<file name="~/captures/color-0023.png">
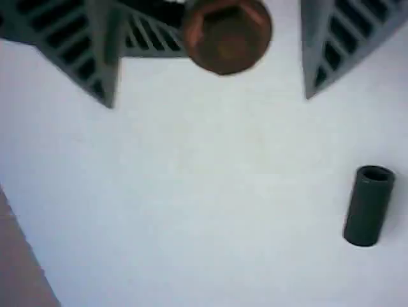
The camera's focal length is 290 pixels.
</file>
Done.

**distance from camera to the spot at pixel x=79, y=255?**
0.227 m

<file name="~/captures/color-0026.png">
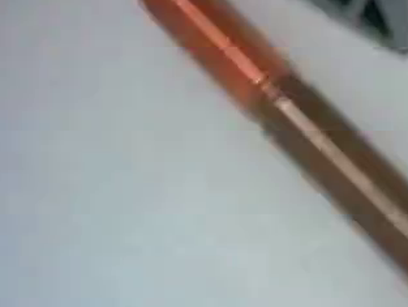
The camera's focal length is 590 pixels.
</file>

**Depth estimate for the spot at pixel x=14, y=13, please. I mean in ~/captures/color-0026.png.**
0.169 m

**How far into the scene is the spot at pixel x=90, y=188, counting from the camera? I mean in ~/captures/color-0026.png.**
0.178 m

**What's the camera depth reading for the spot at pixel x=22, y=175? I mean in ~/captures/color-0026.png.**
0.174 m

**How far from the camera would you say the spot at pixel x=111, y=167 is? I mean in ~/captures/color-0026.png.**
0.178 m

